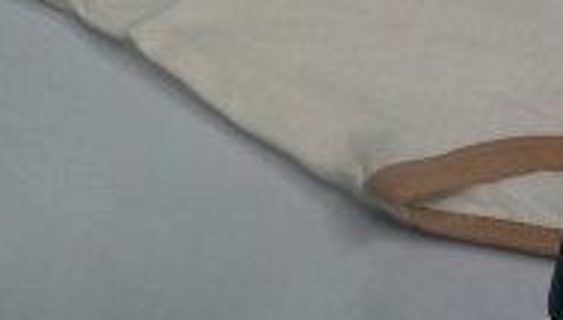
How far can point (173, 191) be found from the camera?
174 mm

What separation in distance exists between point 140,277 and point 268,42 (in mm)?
100

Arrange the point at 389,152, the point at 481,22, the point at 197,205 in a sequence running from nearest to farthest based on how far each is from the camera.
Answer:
the point at 197,205
the point at 389,152
the point at 481,22

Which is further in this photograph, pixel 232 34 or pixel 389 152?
pixel 232 34

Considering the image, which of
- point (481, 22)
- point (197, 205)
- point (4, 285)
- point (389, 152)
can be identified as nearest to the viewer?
point (4, 285)

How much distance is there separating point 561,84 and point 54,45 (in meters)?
0.168

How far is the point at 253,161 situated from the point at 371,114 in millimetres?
43

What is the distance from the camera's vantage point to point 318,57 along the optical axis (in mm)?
220

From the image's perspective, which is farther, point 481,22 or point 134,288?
point 481,22

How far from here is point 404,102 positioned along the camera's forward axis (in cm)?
21.1

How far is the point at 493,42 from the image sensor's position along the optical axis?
239mm

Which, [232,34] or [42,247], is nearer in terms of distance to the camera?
[42,247]

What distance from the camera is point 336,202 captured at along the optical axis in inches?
7.04

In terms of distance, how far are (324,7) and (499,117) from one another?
2.84 inches

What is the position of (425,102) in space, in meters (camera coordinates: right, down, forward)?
(0.044, -0.018, 0.212)

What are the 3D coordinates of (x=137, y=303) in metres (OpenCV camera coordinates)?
(-0.034, 0.034, 0.149)

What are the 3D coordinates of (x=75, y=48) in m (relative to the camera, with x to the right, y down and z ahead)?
(-0.069, -0.037, 0.209)

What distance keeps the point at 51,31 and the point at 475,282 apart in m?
0.154

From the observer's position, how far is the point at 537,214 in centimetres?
18.7

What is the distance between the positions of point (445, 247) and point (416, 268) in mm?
12

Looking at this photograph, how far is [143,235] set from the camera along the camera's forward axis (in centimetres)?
16.2

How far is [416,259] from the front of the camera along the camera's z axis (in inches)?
6.70

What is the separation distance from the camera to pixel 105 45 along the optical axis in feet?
0.695
